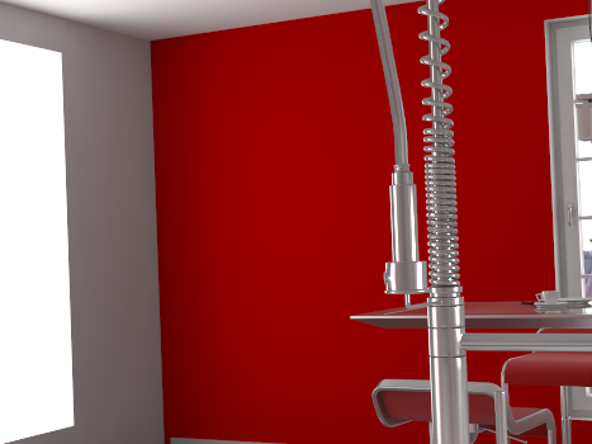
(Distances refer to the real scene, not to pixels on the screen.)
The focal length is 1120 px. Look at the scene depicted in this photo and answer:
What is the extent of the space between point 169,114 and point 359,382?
2.06 meters

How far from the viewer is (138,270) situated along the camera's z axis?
6895 millimetres

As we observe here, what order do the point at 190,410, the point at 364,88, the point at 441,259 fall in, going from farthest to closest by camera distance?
the point at 190,410
the point at 364,88
the point at 441,259

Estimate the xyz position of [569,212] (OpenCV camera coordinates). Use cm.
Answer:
(144, -5, 599)

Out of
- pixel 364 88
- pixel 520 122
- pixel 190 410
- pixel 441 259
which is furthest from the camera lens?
pixel 190 410

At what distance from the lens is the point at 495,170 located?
20.1ft

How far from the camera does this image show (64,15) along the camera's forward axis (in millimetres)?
6282

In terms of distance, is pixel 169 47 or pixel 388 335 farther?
pixel 169 47

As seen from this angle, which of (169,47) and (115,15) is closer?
(115,15)

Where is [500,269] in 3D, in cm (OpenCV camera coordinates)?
(110, 26, 610)

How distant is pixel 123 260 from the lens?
266 inches

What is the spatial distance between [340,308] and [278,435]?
2.85 ft

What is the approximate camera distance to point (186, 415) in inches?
275

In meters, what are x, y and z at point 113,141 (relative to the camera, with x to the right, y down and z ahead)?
(-1.10, -0.48, 6.72)

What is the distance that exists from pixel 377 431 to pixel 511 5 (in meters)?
2.47

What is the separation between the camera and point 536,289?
6004 mm

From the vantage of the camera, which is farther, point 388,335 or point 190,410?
point 190,410

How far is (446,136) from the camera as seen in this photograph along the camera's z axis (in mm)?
1287

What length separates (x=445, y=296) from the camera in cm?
126

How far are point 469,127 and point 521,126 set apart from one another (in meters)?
0.29

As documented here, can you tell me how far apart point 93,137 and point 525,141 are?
8.07ft

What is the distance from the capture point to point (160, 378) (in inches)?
278

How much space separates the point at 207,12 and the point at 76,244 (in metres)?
1.51
